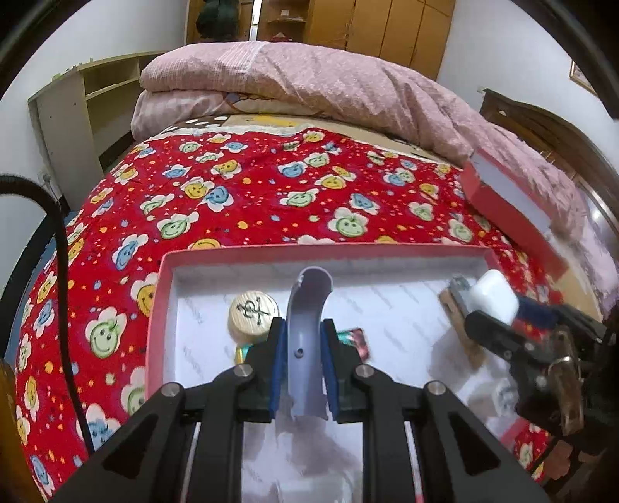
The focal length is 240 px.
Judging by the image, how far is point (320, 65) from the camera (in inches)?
17.74

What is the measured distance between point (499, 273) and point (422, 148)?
55.8 cm

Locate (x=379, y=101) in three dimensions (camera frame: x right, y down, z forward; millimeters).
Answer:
(199, -409, 465)

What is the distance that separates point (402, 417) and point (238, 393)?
5.0 cm

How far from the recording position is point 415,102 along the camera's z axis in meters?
0.465

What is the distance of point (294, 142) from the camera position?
32.5 cm

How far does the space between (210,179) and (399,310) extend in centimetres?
23.5

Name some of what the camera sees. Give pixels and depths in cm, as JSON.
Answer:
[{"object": "white case", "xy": [493, 296], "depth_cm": 11.9}, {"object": "gold coin-like disc", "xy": [253, 313], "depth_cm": 13.5}, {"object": "red-rimmed tray", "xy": [163, 310], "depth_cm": 11.8}]

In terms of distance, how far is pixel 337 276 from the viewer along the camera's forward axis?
0.552 ft

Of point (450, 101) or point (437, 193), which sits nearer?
point (437, 193)

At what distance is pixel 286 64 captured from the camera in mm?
435

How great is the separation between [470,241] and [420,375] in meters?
0.192

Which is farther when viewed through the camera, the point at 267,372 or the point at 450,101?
the point at 450,101

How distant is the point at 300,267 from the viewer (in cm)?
15.6

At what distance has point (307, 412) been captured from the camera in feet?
0.290

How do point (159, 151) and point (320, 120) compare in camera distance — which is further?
point (320, 120)

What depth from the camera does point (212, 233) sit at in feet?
0.626

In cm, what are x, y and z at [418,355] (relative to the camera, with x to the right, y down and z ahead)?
(8.5, 6.5, 14.6)
